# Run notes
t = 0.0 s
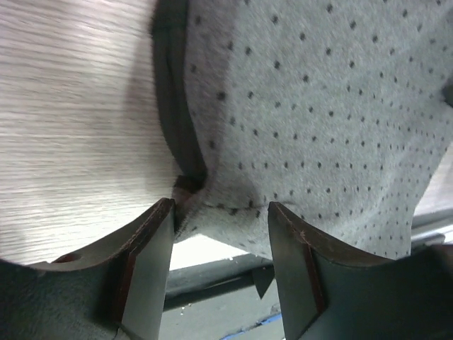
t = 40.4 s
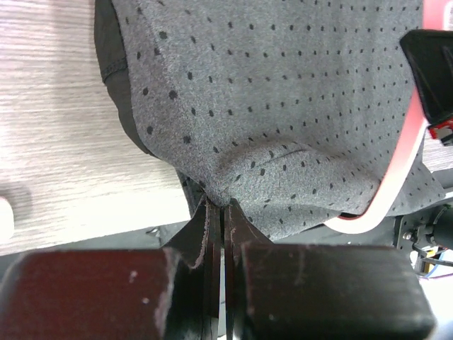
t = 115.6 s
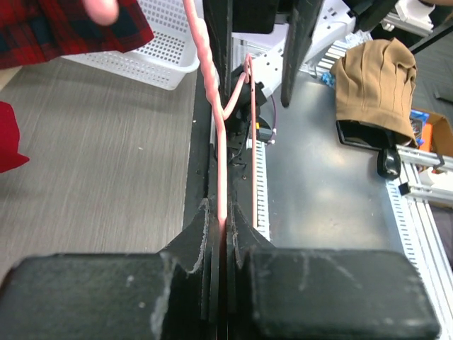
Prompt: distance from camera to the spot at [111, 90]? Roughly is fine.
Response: Its depth is about 0.58 m.

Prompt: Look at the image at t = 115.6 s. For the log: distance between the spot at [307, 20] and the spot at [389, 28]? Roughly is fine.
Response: approx 1.27 m

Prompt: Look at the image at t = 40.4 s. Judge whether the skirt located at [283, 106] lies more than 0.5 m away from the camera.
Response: no

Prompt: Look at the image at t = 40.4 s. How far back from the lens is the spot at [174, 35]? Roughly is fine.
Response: About 0.17 m.

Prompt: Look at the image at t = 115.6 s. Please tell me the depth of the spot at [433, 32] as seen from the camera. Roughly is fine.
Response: Approximately 1.38 m.

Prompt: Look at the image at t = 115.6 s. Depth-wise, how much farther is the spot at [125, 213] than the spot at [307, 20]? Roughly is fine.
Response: The gap is 0.29 m.

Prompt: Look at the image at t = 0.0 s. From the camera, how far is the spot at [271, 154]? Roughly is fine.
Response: The camera is 0.19 m from the spot at [271, 154].

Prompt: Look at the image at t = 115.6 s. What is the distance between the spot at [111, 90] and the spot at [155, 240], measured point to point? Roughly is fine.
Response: Just about 0.33 m.

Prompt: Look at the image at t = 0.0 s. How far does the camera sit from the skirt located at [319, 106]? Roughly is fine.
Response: 0.20 m, roughly.

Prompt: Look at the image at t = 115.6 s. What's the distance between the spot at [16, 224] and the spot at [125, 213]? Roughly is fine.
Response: Roughly 0.16 m.

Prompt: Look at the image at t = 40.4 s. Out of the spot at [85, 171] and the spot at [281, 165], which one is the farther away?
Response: The spot at [85, 171] is deeper.

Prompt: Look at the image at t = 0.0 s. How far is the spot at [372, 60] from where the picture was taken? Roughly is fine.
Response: It's about 0.21 m away.

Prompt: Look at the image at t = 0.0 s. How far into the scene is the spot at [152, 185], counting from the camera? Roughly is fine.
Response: Looks like 0.18 m.

